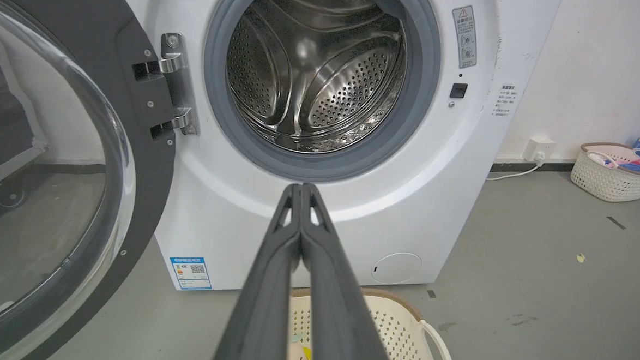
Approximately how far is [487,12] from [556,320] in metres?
0.698

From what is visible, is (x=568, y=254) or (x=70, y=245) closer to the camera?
(x=70, y=245)

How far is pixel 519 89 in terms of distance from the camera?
1.299ft

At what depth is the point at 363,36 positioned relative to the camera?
0.688 m

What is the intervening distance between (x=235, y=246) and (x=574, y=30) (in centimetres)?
124.4

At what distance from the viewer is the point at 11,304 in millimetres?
237

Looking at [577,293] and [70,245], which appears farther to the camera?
[577,293]

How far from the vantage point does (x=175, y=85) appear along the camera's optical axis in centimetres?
35.7

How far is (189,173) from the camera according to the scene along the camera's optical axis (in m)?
0.421

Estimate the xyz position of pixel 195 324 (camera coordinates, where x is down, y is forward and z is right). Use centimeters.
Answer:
(30.9, 55.3, -26.4)

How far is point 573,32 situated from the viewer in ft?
2.857

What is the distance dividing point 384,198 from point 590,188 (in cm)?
111.3

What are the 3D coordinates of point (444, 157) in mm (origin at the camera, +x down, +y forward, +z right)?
(-38, 461, 209)

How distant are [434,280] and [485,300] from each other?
0.463 ft

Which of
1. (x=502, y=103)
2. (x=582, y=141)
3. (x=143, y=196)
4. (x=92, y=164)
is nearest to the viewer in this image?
(x=92, y=164)

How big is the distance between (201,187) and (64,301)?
0.784ft

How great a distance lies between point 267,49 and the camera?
0.677 meters

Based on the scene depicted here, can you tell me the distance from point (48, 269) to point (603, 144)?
174.3 centimetres

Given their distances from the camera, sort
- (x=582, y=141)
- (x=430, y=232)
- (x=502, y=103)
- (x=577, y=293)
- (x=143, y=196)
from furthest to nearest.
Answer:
1. (x=582, y=141)
2. (x=577, y=293)
3. (x=430, y=232)
4. (x=502, y=103)
5. (x=143, y=196)

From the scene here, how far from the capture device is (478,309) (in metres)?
0.637

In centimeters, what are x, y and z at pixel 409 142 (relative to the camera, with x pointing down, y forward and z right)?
(-6.3, 45.3, 14.8)

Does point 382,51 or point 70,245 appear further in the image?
point 382,51

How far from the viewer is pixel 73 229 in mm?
277
